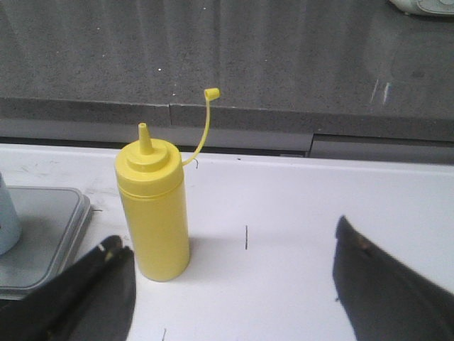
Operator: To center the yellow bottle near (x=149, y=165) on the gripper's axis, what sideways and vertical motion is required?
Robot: 6.9 cm left and 3.6 cm down
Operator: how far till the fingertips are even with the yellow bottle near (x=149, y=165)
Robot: 18.1 cm
